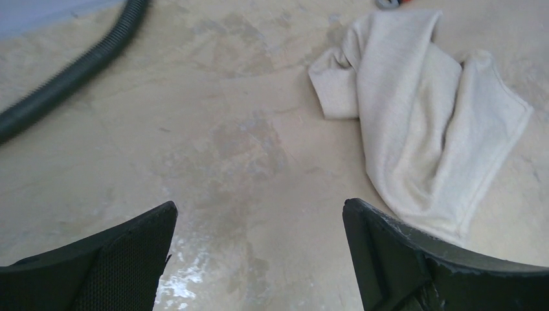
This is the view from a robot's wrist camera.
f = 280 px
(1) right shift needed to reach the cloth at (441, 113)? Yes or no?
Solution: Yes.
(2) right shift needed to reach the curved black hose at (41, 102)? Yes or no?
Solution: No.
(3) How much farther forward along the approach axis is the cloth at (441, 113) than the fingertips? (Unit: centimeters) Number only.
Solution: 16.8
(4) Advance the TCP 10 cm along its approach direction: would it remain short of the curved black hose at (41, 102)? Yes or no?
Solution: Yes.
